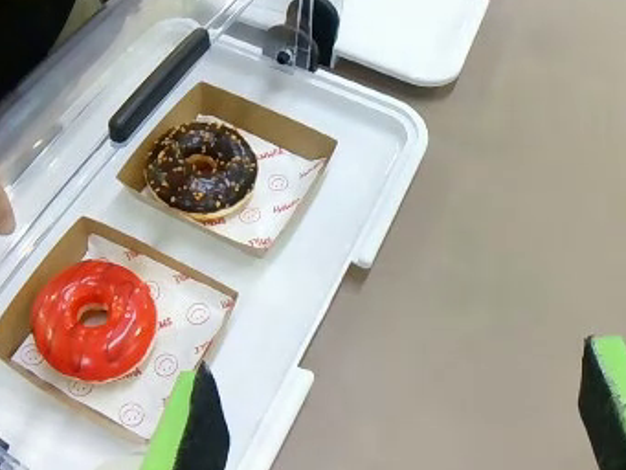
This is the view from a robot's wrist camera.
Work out how far the red donut located at <94, 318> is from the camera's viewpoint. Reply in plain English.
It's about 46.4 cm away.

Length of the straight line joining pixel <28, 417> and the red donut located at <94, 318>? Reply in plain English.
Best guess: 8.8 cm.

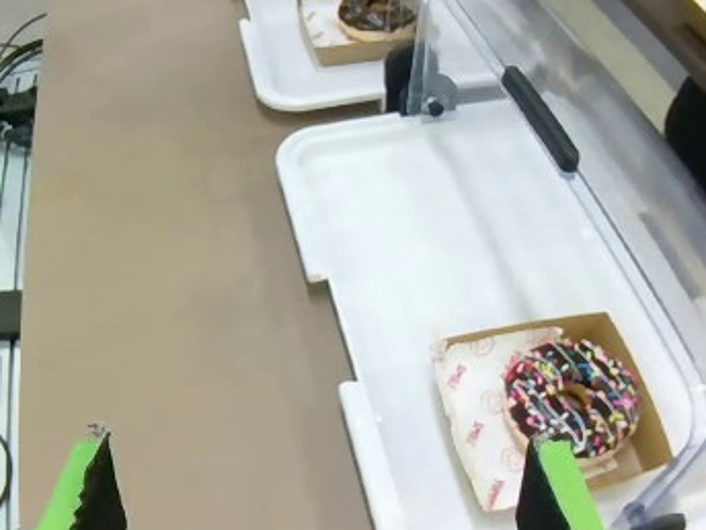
Work out how far the sprinkled donut located at <571, 395> is from the camera's viewpoint. Reply in plain English.
It's about 48.7 cm away.

Length of the straight line joining pixel <333, 434> and the sprinkled donut located at <571, 395>? Reply in plain English.
Best guess: 16.7 cm.

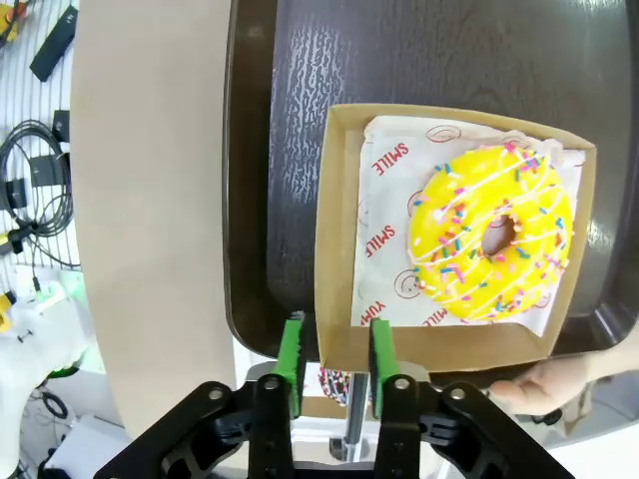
Work out how far pixel <35, 80> is from the camera's viewpoint. Reply in plain English.
It's about 49.8 cm away.

Length of the straight line joining pixel <199, 163> and pixel <35, 80>? Reply in plain English.
Best guess: 49.2 cm.

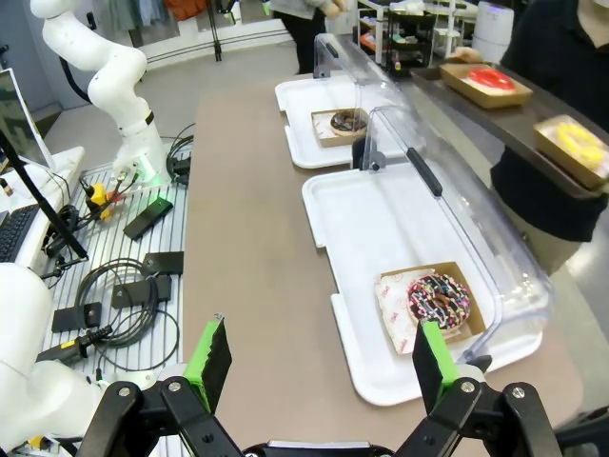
Work out how far the sprinkled donut located at <438, 300> is from the camera's viewpoint. Reply in plain English.
It's about 46.9 cm away.

Length of the straight line joining the sprinkled donut located at <438, 300> and pixel <91, 55>? Reply in plain English.
Best guess: 94.8 cm.

